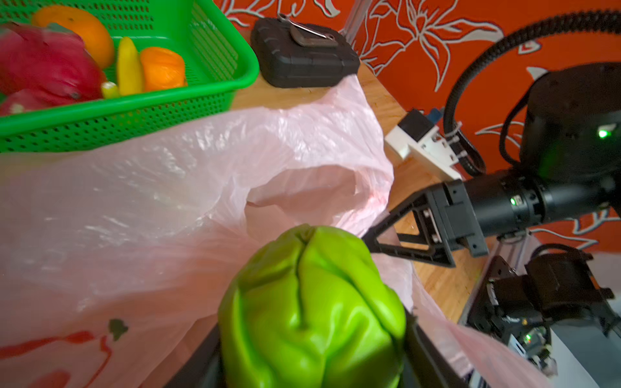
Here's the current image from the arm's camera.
**How far does the point at (273, 329) lie from the point of view of this shot?
A. 91 millimeters B. 63 millimeters**
B

**what is the distance from camera to the point at (392, 86) minus the distance to the point at (450, 150)
A. 509 millimeters B. 235 millimeters**
A

**What distance is there between the point at (72, 127) and the point at (273, 329)?
A. 276 millimeters B. 149 millimeters**
A

